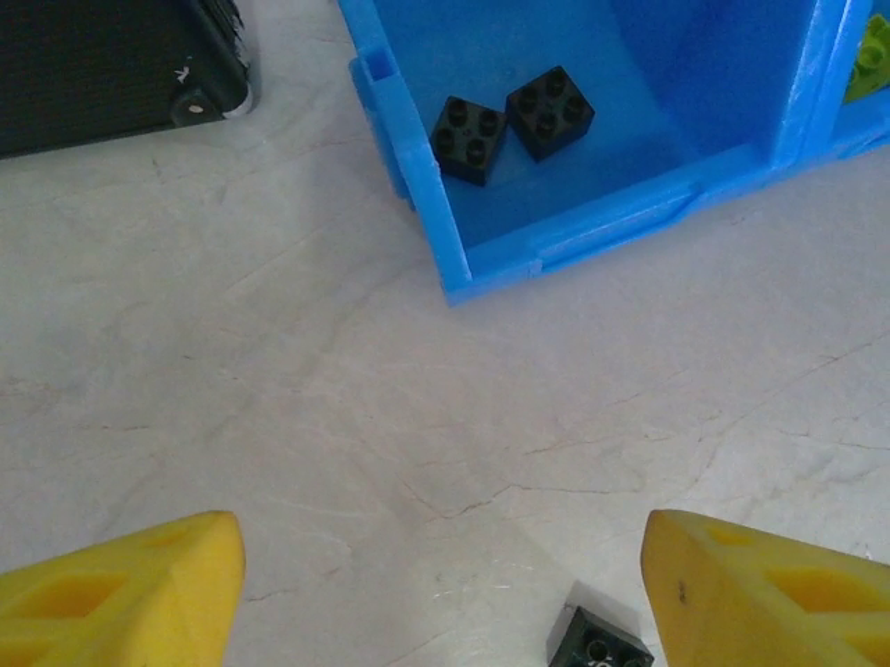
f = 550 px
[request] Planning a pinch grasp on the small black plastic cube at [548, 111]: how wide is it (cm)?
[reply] Approx. 3.5 centimetres
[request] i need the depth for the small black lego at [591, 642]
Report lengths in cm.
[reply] Approx. 22.8 centimetres
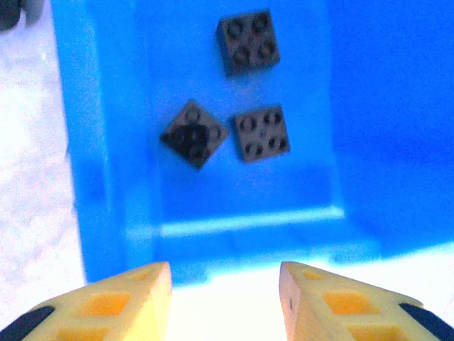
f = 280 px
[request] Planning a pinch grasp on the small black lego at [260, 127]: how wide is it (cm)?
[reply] Approx. 3.2 centimetres
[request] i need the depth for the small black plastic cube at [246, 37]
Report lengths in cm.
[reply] Approx. 17.3 centimetres
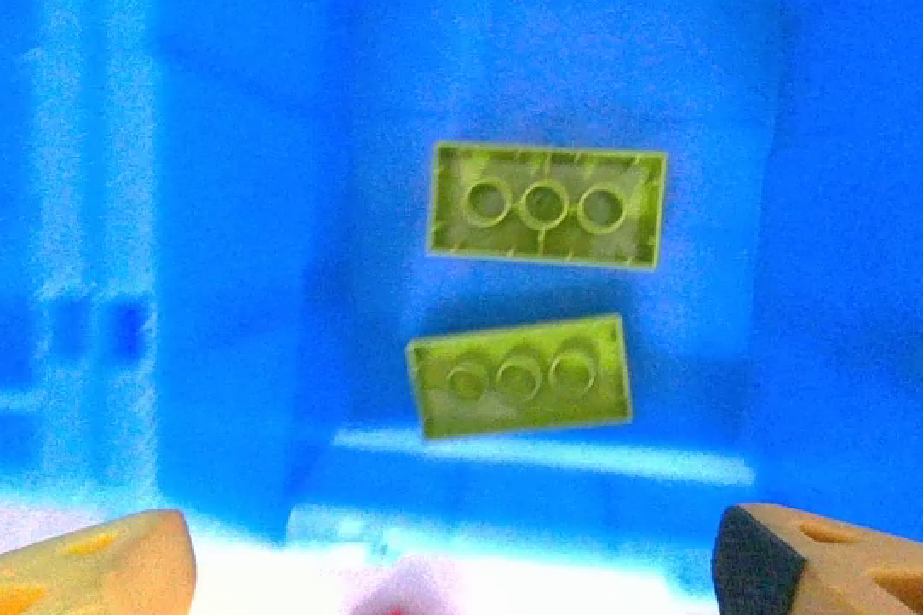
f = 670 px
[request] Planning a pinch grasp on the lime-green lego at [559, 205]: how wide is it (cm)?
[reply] Approx. 3.2 centimetres
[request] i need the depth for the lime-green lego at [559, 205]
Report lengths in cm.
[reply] Approx. 18.9 centimetres
